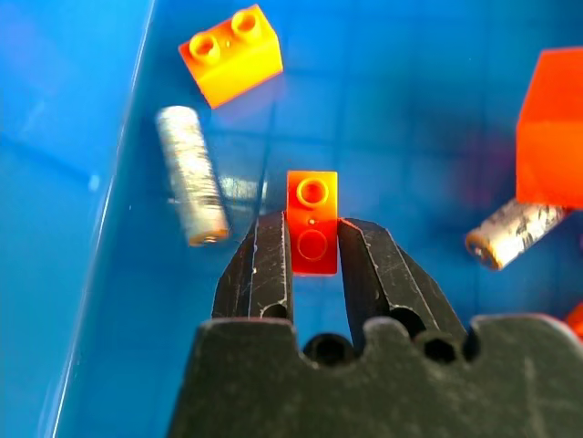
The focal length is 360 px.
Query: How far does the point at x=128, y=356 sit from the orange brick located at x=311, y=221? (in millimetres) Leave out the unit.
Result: 70
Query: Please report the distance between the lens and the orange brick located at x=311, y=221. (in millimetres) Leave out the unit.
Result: 114
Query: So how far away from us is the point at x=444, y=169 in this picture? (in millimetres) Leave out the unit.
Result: 119
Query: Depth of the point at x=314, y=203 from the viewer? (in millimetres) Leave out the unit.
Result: 115
